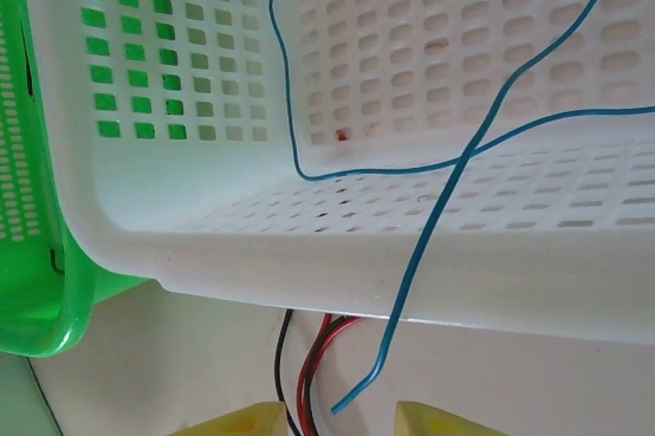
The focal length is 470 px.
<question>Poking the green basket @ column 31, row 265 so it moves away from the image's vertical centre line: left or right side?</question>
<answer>Right</answer>
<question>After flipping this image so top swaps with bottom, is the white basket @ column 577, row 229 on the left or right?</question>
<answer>Right</answer>
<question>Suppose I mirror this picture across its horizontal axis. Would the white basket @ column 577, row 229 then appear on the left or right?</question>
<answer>Right</answer>
